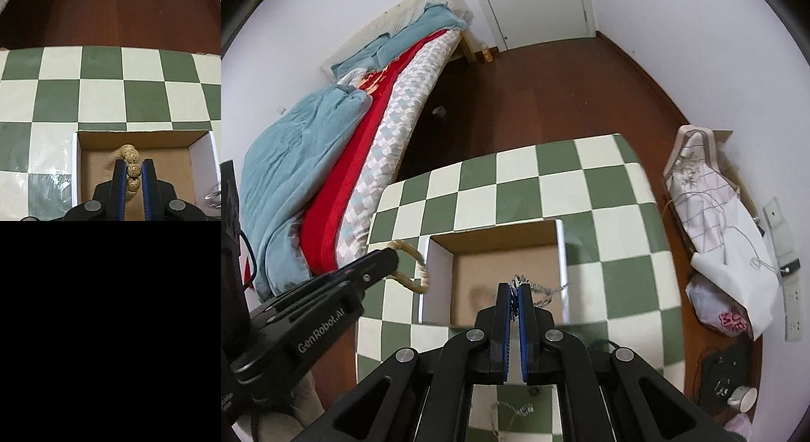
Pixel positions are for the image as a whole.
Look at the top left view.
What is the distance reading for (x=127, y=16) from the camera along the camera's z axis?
1.10 m

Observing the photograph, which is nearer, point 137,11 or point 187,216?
point 187,216

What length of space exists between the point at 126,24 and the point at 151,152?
0.93 meters

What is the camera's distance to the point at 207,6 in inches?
49.79

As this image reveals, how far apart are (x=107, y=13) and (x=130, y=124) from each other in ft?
3.16

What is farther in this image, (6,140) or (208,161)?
(6,140)

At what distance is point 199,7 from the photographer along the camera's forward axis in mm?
1241

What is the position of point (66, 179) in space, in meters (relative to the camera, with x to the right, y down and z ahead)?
(-0.064, 0.098, 0.280)

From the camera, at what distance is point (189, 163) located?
0.30 m

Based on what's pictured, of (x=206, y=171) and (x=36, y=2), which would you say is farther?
(x=36, y=2)

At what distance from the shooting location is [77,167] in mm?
229

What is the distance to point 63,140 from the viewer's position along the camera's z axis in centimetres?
30.4

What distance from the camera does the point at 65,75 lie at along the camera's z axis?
355 millimetres

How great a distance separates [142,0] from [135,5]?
0.09 meters

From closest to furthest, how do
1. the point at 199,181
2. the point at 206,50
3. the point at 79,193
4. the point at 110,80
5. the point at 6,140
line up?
the point at 79,193 → the point at 199,181 → the point at 6,140 → the point at 110,80 → the point at 206,50

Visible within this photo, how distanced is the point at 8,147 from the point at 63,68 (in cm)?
16.6

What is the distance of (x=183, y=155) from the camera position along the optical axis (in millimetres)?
306

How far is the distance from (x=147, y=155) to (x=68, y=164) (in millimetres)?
117

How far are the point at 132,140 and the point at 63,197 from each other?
0.13m

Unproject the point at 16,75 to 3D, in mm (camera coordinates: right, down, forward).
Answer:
(-172, -62, 346)

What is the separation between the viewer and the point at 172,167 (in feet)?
0.97

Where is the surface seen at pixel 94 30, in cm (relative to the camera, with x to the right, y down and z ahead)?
(-9.2, -41.4, 102.2)

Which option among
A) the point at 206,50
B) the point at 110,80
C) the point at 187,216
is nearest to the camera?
the point at 187,216
